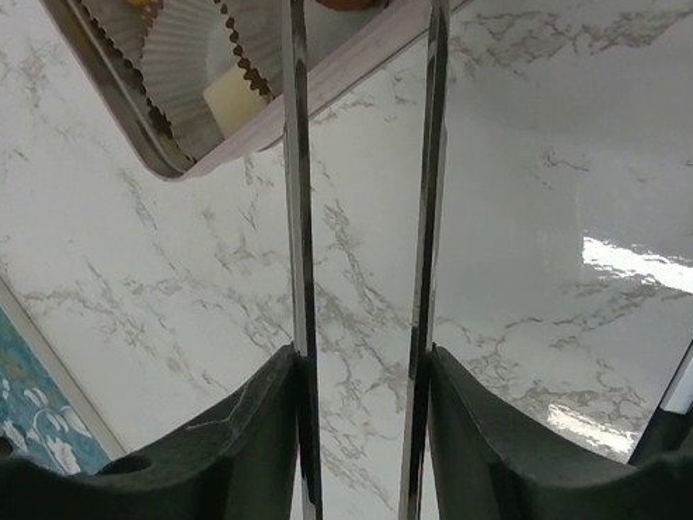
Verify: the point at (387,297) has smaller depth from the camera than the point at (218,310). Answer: yep
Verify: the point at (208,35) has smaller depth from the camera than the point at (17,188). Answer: yep
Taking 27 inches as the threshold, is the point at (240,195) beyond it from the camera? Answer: nope
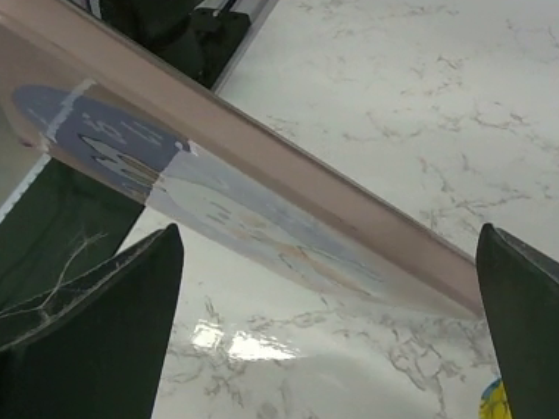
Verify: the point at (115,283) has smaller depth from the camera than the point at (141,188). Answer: yep
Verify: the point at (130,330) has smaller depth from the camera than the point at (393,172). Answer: yep
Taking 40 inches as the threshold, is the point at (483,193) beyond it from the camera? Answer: nope
